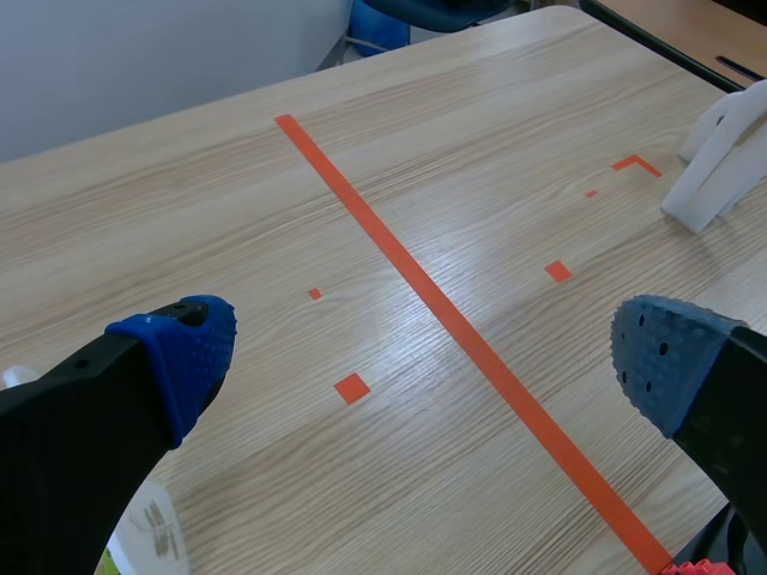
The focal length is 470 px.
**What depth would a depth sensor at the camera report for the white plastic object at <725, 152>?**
0.443m

